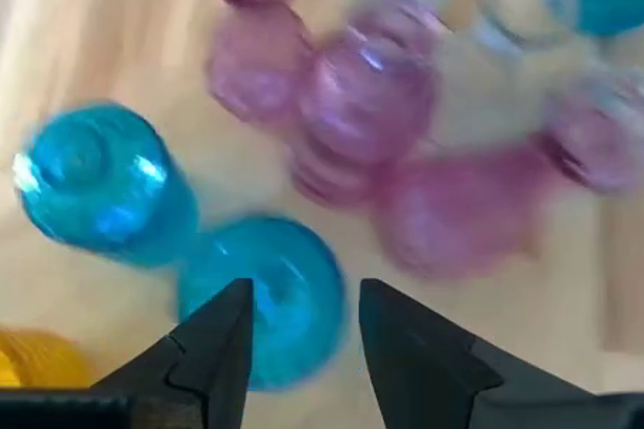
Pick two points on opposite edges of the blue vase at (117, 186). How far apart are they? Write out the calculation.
Real size ≈ 5.7 cm
Endpoints: (42, 232), (168, 155)
Size in pixels = sqrt((168 - 42)^2 + (232 - 155)^2) = 148 px
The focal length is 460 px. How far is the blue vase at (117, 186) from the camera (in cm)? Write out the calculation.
Depth = focal length * real size / size in pixels = 460 * 5.7 / 148 = 17.7 cm
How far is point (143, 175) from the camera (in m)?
0.181
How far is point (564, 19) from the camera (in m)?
0.342
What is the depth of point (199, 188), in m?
0.272
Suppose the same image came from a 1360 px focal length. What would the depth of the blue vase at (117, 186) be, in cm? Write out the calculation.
Depth = focal length * real size / size in pixels = 1360 * 5.7 / 148 = 52.4 cm
